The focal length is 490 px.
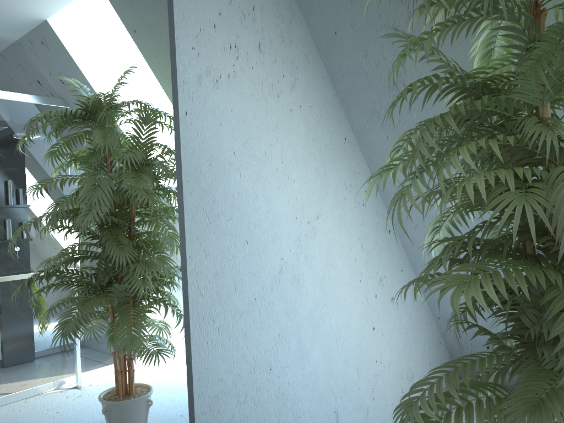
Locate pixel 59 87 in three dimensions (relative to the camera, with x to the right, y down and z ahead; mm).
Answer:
(-621, -346, 1365)

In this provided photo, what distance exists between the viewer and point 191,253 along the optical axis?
1666 millimetres

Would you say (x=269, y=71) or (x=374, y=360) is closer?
(x=269, y=71)

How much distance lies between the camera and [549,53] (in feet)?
3.62

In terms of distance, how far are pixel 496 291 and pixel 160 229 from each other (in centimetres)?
103

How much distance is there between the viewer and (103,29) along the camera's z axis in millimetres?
1473

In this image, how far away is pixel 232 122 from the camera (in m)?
1.83

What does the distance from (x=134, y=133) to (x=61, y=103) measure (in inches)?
9.2

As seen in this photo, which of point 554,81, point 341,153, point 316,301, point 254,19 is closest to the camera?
point 554,81

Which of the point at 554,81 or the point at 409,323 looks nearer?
the point at 554,81

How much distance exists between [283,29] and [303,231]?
0.87 meters

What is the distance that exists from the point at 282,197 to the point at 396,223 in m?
0.94

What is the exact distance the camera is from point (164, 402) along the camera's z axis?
5.18 ft

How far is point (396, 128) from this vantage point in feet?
7.57

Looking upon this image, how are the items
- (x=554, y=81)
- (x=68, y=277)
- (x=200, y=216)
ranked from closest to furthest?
(x=554, y=81), (x=68, y=277), (x=200, y=216)

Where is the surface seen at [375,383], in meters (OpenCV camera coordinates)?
(0.48, 0.88, 2.52)

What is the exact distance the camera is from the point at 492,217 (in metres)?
0.96

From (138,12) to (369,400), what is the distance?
2038 mm

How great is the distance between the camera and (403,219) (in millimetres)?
2659

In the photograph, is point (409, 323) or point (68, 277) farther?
point (409, 323)

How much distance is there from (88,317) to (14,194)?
397mm

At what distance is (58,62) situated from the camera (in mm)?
1366

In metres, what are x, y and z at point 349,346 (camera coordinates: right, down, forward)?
(0.33, 0.65, 2.35)
